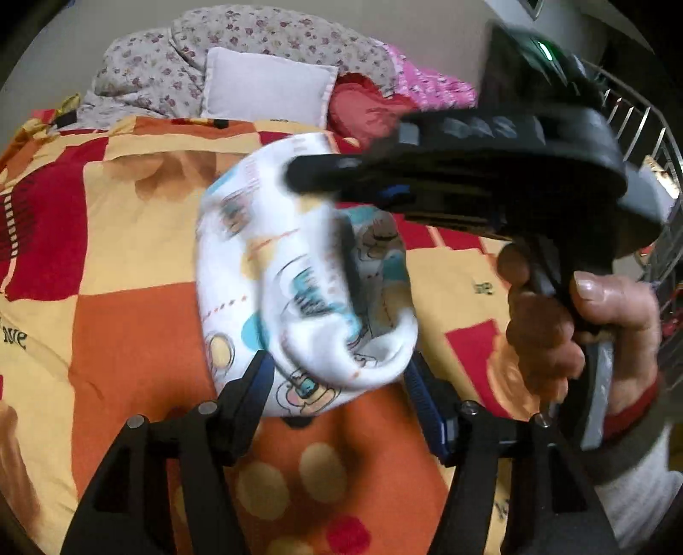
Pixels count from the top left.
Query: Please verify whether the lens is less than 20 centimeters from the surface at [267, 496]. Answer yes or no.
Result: yes
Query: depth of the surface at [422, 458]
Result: 15.9 centimeters
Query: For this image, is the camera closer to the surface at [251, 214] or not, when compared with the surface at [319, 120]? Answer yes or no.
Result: yes
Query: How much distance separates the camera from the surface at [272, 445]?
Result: 13.6 centimeters
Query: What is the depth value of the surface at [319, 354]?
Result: 10.8 centimeters
